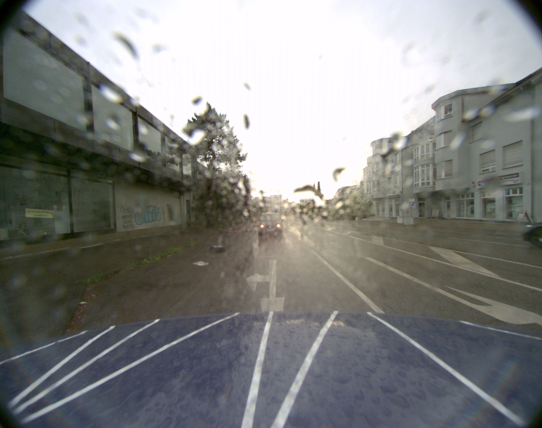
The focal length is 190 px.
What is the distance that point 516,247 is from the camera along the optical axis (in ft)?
24.7

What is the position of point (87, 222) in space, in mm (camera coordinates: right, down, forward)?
(-9894, 363, 10200)

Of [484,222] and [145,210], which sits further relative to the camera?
[484,222]

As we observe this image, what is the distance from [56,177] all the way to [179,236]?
7013 millimetres

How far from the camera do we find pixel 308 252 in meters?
8.13

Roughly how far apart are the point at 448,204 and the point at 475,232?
1152cm

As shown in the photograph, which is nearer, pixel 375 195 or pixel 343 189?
pixel 375 195

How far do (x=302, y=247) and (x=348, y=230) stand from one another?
9.56 m

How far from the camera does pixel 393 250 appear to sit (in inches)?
305

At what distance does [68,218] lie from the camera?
769 centimetres

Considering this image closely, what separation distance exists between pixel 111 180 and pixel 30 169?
2.62 meters

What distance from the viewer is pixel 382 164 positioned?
1137 inches

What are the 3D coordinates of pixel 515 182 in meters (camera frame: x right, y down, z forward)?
(17.31, -2.37, 13.54)

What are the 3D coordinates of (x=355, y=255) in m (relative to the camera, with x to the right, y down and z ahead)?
(3.24, 1.50, 7.36)

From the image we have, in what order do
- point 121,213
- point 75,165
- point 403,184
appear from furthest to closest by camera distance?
point 403,184 → point 121,213 → point 75,165

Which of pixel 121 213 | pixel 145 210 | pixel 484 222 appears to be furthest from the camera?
pixel 484 222

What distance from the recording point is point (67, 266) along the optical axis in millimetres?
5806

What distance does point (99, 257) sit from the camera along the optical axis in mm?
6898

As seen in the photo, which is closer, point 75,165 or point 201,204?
point 75,165

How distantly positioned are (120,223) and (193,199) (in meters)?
9.19

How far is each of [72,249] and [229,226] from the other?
16.7m

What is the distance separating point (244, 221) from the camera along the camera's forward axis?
3961cm

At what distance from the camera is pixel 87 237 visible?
8397mm
